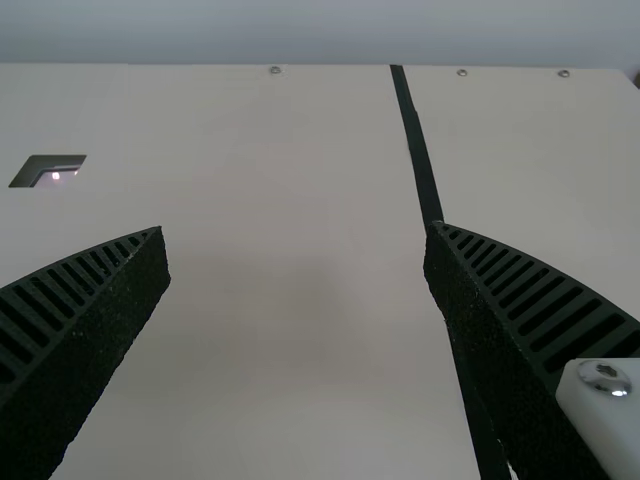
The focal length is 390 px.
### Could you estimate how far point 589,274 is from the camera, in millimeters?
It's roughly 330 mm from the lens.

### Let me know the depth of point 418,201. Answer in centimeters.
About 38.2 cm from the camera.

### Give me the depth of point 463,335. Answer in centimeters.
That's 9.6 cm.

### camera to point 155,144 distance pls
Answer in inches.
Depth: 17.2 in.

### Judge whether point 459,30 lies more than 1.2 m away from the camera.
No.

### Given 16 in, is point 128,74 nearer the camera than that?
No.

